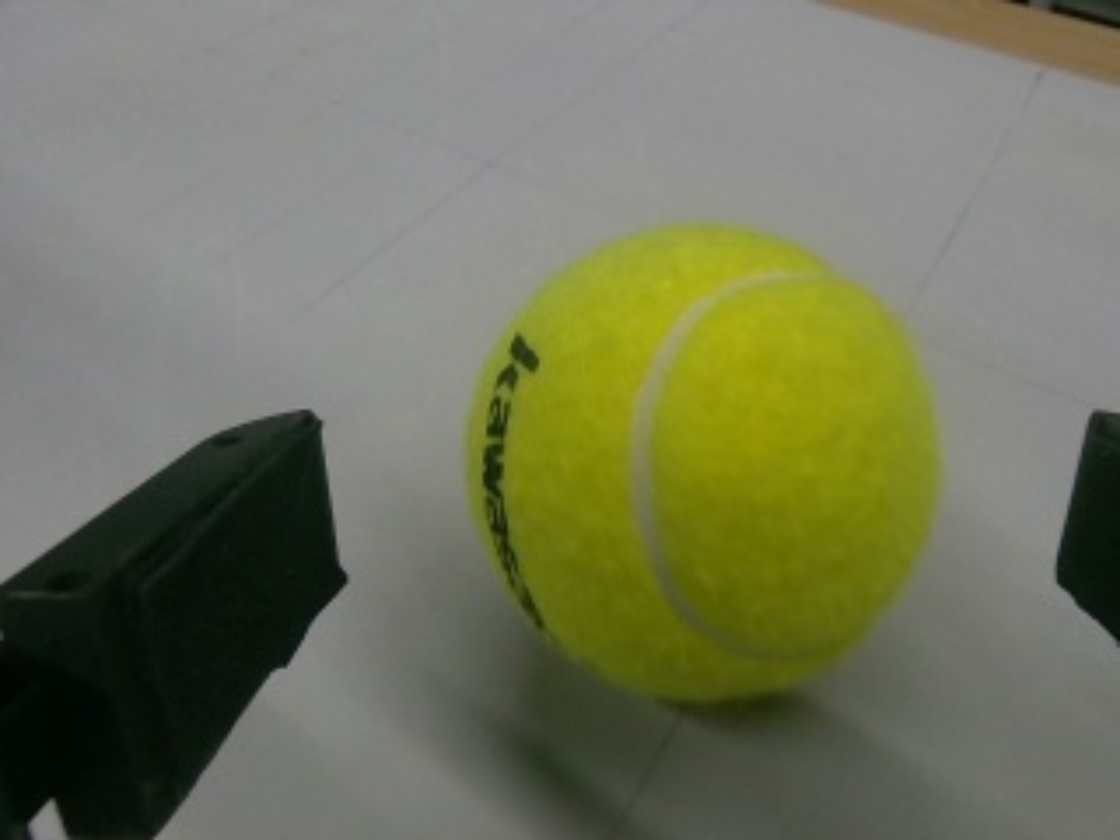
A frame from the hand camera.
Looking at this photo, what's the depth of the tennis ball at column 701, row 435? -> about 81 millimeters
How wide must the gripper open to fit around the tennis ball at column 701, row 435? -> about 58 millimeters
